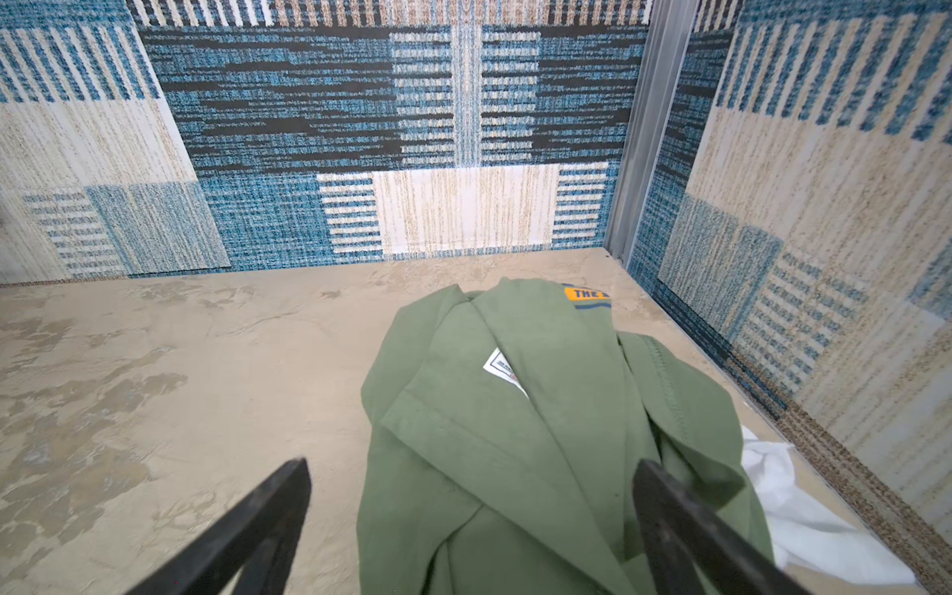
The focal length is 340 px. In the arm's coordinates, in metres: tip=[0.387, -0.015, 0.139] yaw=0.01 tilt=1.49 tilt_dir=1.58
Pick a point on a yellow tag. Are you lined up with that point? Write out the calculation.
Yellow tag: pixel (587, 295)
Going straight down, the gripper lands at: (470, 577)
Error right in the image ~ 0.075 m
Error up in the image ~ 0.122 m
Image right, in the arm's axes = (cos(yaw), sin(yaw)) = (cos(0.01), sin(0.01)) = (1.000, 0.010)
Image up, in the arm's axes = (-sin(yaw), cos(yaw)) = (-0.010, 1.000)
Move = error right * image right + error up * image up = 0.075 * (1.000, 0.010) + 0.122 * (-0.010, 1.000) = (0.074, 0.123) m
Goal = tip + move = (0.387, -0.015) + (0.074, 0.123) = (0.461, 0.108) m
Distance to move = sqrt(0.074**2 + 0.123**2) = 0.144 m
Lined up (within 0.02 m)? 0.144 >= 0.02, so no
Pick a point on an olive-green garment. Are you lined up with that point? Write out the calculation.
Olive-green garment: pixel (514, 412)
Going straight down, the gripper lands at: (470, 577)
Error right in the image ~ 0.023 m
Error up in the image ~ 0.059 m
Image right, in the arm's axes = (cos(yaw), sin(yaw)) = (cos(0.01), sin(0.01)) = (1.000, 0.010)
Image up, in the arm's axes = (-sin(yaw), cos(yaw)) = (-0.010, 1.000)
Move = error right * image right + error up * image up = 0.023 * (1.000, 0.010) + 0.059 * (-0.010, 1.000) = (0.022, 0.059) m
Goal = tip + move = (0.387, -0.015) + (0.022, 0.059) = (0.409, 0.044) m
Distance to move = sqrt(0.022**2 + 0.059**2) = 0.063 m
Lined up (within 0.02 m)? 0.063 >= 0.02, so no
